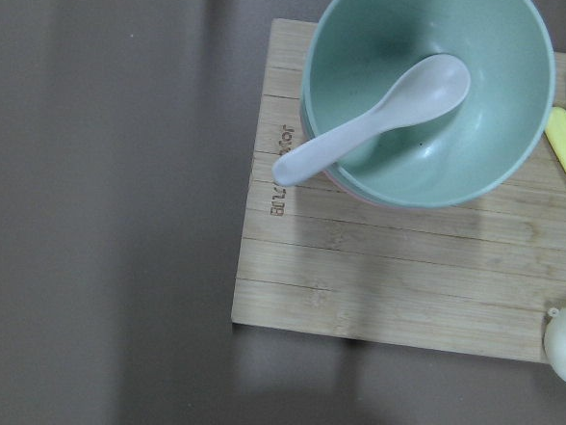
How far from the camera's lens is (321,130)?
0.259m

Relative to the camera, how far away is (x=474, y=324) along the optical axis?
33.3 centimetres

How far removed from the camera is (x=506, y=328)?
333 mm

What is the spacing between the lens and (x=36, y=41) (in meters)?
0.366

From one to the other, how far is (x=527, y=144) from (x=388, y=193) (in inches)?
3.12

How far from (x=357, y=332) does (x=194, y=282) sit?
131 millimetres

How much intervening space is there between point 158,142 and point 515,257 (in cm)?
29.1

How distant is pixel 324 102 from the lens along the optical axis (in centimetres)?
26.5

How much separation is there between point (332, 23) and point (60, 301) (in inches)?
11.34

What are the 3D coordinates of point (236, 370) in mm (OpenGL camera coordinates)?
(-36, -122, -346)

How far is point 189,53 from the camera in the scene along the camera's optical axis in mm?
361

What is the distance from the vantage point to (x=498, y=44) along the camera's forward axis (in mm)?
260

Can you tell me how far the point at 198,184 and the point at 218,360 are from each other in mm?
138

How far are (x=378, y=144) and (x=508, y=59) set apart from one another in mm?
89

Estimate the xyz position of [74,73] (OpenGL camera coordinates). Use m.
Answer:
(-0.170, 0.113, -0.363)

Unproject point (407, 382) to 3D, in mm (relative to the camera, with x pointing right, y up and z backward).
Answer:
(96, -130, -342)

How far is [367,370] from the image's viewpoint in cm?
34.3

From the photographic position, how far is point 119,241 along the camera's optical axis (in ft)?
1.161
